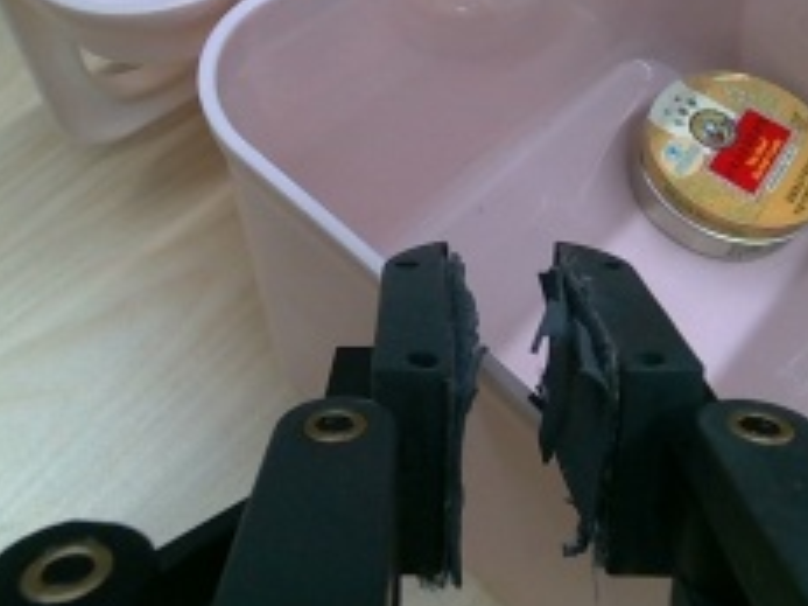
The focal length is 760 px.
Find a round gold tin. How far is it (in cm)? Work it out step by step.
Location: (739, 155)
Edges: (661, 94), (797, 230)
Apparent size = √((797 - 661)² + (230 - 94)²) = 192 px
Real size ≈ 6.7 cm
Distance from the camera = focal length · real size / apparent size = 760 · 6.7 / 192 = 26.5 cm
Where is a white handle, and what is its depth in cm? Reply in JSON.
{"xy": [110, 103], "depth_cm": 24.1}
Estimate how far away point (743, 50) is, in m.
0.290
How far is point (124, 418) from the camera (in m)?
0.228
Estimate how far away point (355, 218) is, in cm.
23.6
